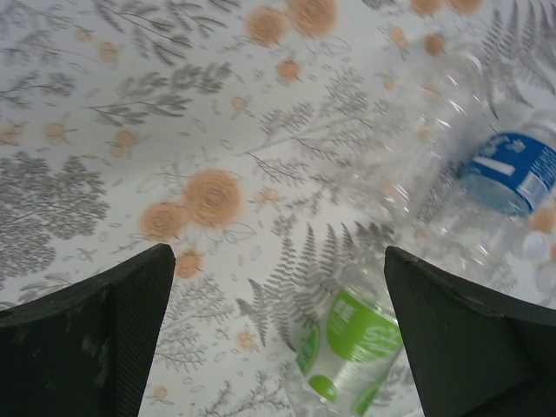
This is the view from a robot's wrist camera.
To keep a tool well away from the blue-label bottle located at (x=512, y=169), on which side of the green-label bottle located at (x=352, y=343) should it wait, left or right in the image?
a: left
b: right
a: left
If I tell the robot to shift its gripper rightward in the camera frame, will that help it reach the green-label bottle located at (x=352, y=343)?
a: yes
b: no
a: yes
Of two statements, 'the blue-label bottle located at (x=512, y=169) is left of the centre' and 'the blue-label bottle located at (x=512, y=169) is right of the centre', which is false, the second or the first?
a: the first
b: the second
a: the first
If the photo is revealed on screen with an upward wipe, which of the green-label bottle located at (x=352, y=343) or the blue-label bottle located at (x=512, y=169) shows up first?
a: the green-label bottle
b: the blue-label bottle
a: the green-label bottle
